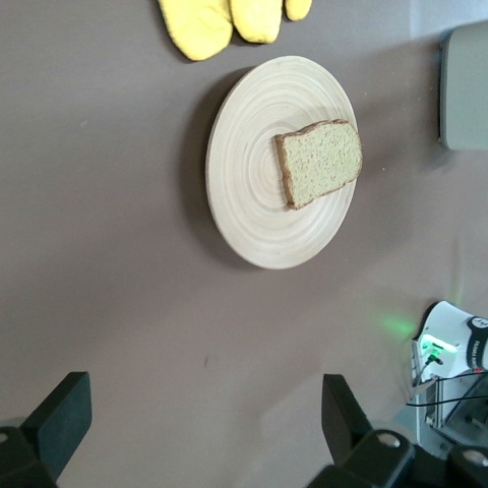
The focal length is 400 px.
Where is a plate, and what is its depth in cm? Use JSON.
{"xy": [290, 94], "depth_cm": 55.7}
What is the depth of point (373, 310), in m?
0.863
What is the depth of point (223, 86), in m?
0.524
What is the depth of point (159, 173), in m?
0.494
